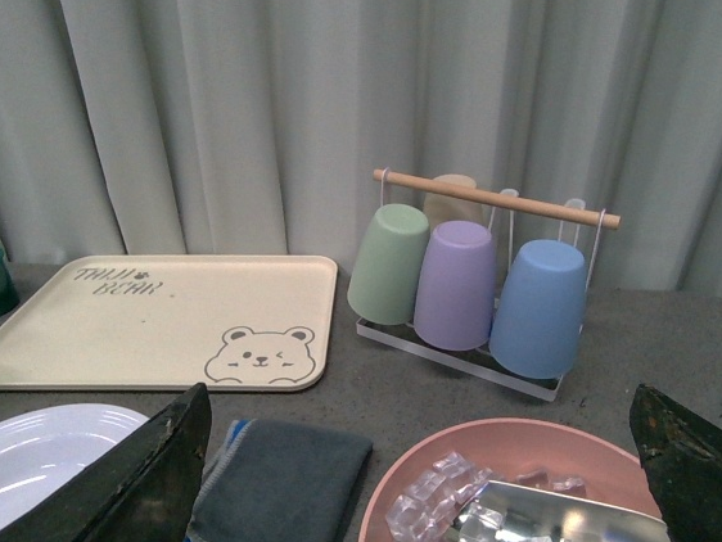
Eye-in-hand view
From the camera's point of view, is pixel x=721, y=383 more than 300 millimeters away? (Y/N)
Y
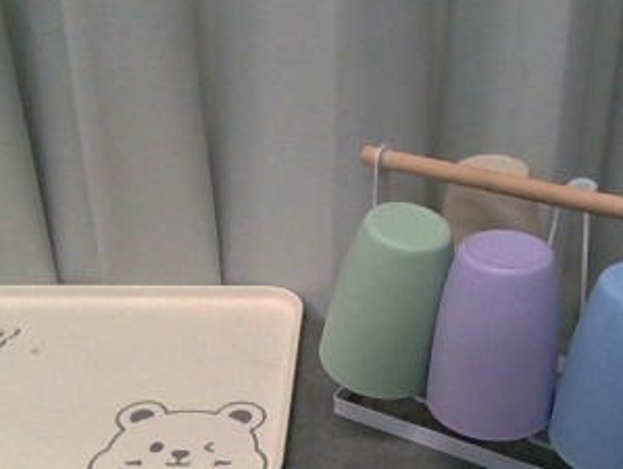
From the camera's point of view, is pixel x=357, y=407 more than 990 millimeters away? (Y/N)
N
